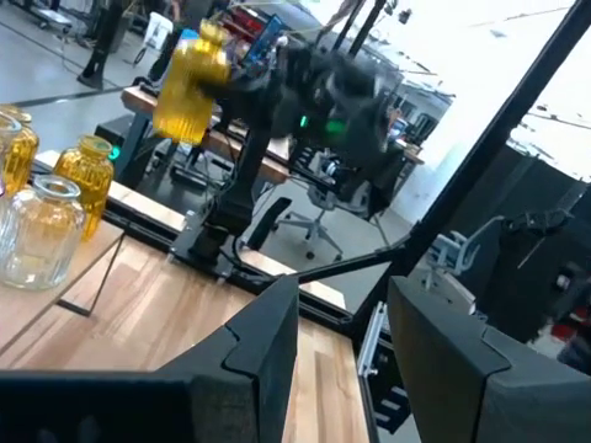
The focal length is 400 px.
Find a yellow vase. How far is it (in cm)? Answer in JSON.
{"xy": [182, 111], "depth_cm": 44.3}
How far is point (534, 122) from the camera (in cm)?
445.9
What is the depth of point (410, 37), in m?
4.811
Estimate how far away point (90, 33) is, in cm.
485.7
